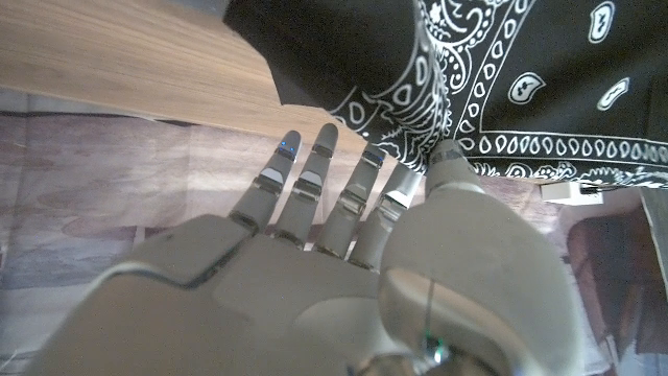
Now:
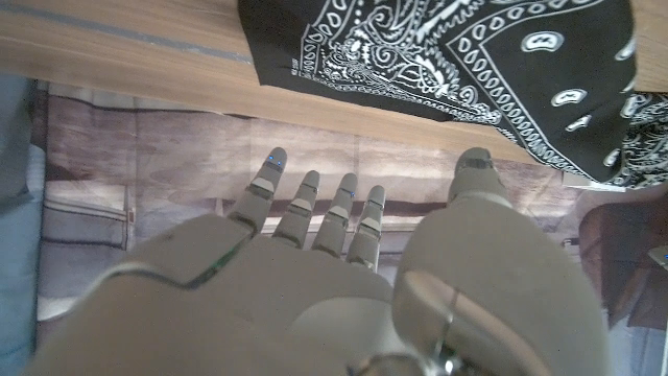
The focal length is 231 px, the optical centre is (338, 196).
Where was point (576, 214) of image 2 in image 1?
[561, 230]
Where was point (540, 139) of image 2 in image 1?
moved
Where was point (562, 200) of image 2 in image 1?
[545, 215]
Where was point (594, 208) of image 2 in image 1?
[576, 223]
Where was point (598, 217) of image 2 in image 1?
[582, 233]
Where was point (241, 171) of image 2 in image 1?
[175, 190]
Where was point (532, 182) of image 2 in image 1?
[514, 197]
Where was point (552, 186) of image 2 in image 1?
[534, 201]
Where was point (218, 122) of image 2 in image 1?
[147, 130]
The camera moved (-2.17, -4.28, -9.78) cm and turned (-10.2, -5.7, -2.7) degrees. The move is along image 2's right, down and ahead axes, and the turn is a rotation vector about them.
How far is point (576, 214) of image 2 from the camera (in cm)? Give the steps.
Same point in image 1: (561, 230)
Lens distortion: small
With the camera's turn undone = (561, 230) rotated by (10.2, 5.7, 2.7) degrees = (605, 202)
Shift in x = 605 − 576 = 29 px
Pixels from centre = 605 − 338 = 267 px
Depth = (focal length × move right − pixels from centre × move ahead) / shift = (231 × (-2.17) − 267 × (-9.78)) / 29 = (-501.27 − (-2611.26)) / 29 = 2109.99 / 29 = 72.8 cm
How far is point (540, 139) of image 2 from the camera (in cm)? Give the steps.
Same point in image 1: it moved, so can't triangulate
Estimated depth ≈ 22.1 cm
